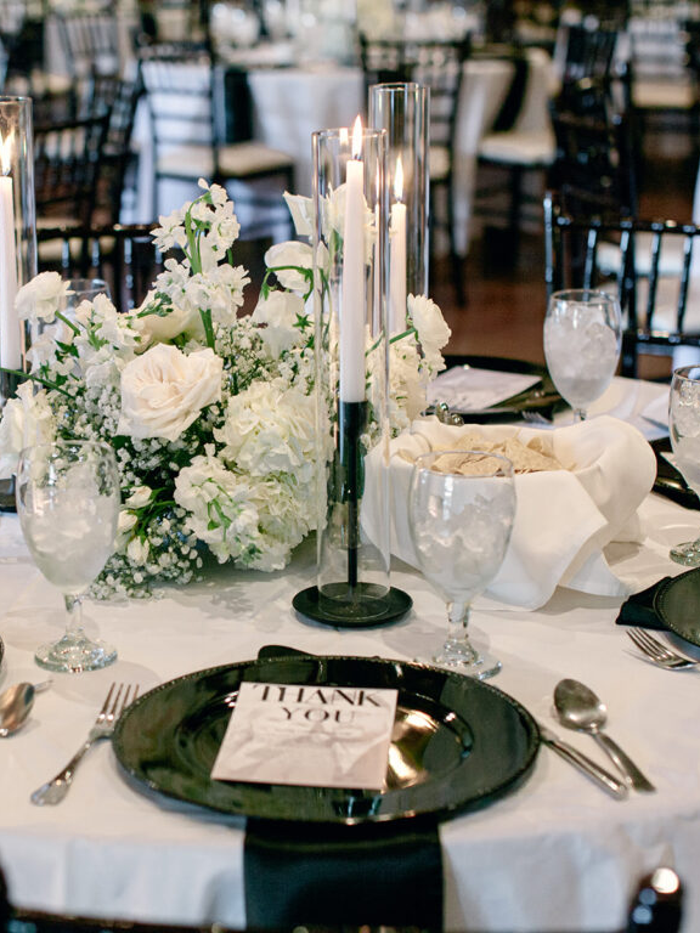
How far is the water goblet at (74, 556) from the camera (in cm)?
112.0
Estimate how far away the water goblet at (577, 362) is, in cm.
168.7
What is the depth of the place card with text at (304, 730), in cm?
101.1
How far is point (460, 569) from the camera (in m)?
1.086
